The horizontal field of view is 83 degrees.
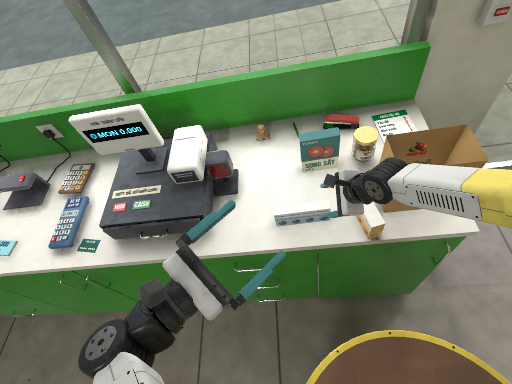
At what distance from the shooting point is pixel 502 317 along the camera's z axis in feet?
4.830

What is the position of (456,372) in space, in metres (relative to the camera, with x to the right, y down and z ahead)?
(0.479, 0.431, 0.689)

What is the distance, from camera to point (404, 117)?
1.202m

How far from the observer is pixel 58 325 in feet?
6.202

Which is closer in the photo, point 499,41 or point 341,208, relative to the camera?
point 341,208

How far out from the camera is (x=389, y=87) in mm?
1205

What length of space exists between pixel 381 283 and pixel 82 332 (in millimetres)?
1825

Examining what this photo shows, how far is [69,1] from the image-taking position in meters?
1.008

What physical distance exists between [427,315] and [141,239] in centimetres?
149.9

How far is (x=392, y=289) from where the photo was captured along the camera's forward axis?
4.933 feet

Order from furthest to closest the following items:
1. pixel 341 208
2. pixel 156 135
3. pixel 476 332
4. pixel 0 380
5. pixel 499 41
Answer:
pixel 0 380 > pixel 476 332 > pixel 499 41 > pixel 156 135 > pixel 341 208

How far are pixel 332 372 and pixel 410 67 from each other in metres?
1.106

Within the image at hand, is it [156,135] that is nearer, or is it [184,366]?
[156,135]

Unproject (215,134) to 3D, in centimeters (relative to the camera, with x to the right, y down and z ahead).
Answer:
(-19.2, -27.3, 136.9)

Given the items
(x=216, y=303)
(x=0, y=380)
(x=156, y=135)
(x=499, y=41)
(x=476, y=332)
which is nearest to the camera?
(x=216, y=303)

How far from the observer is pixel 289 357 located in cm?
154.9

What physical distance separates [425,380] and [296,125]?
99.5 cm

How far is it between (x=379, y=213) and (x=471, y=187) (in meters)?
0.507

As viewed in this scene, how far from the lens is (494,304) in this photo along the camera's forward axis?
4.951 feet

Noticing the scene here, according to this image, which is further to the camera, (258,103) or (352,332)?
(352,332)

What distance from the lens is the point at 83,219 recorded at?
123.1 centimetres

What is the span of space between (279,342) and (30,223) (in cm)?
136.2

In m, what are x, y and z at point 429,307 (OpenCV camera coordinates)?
(0.936, 0.623, 1.556)
